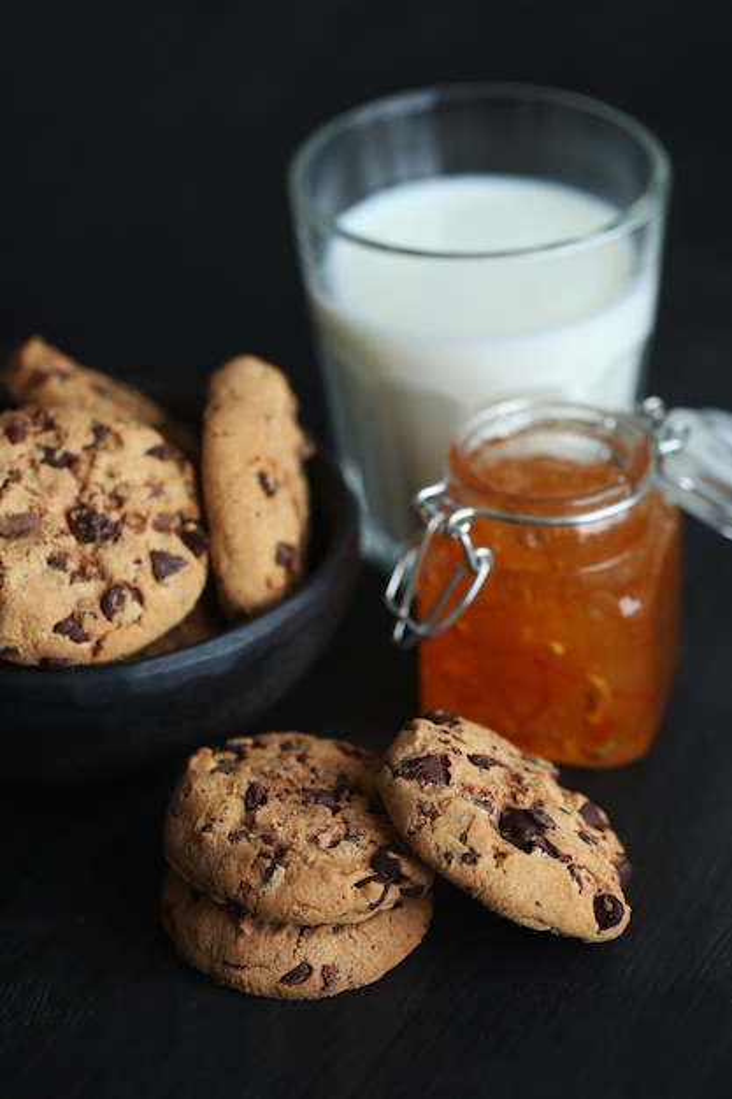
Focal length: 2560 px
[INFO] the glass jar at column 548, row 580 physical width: 2 inches
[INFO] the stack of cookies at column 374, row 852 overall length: 3 inches
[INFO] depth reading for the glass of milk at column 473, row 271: 22 inches
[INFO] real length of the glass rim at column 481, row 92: 3 inches
